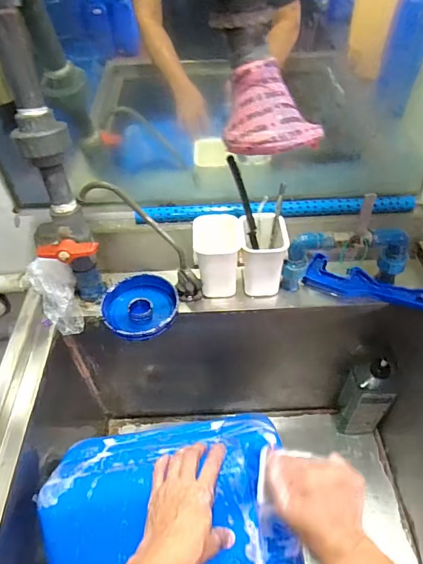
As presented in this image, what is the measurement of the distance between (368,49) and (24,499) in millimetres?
1788

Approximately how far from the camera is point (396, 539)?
75.3 centimetres

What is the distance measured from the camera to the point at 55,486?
50.4 cm

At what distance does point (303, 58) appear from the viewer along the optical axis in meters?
1.111

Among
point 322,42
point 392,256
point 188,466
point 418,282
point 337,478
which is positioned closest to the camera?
point 337,478

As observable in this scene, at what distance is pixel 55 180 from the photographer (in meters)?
0.562

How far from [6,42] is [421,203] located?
67.5cm

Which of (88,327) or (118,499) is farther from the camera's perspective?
(88,327)

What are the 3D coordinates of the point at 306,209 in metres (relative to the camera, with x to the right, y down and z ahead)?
(0.166, -0.126, 0.703)

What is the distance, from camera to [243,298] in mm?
681

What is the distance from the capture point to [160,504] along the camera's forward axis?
1.469 ft

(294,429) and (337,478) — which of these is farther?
(294,429)

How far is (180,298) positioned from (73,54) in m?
2.011

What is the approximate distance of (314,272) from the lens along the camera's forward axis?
700mm

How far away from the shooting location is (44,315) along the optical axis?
662mm

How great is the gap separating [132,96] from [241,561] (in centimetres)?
112.4

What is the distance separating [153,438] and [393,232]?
1.559 feet

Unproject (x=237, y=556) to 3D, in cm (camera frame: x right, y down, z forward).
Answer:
(3.1, 33.0, 48.8)

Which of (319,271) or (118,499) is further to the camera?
(319,271)

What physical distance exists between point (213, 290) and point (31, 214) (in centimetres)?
37.3

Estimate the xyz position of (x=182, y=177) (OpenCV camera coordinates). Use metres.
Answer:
(-0.051, -0.185, 0.715)

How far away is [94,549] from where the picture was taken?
486 millimetres

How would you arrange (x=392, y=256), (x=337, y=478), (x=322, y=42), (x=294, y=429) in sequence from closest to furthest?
1. (x=337, y=478)
2. (x=392, y=256)
3. (x=294, y=429)
4. (x=322, y=42)
